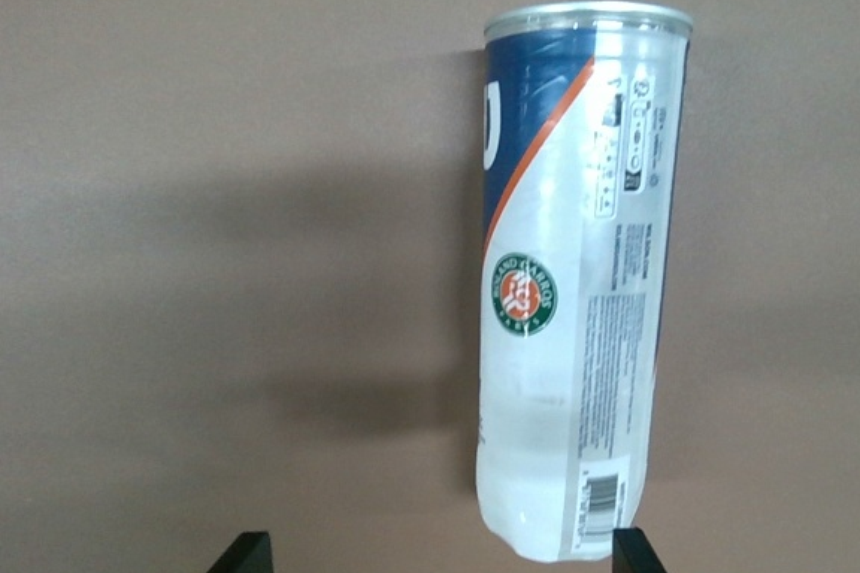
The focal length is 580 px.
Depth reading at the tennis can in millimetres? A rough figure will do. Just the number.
201

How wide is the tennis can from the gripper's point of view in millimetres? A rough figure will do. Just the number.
68

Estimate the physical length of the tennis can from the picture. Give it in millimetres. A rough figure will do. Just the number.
205

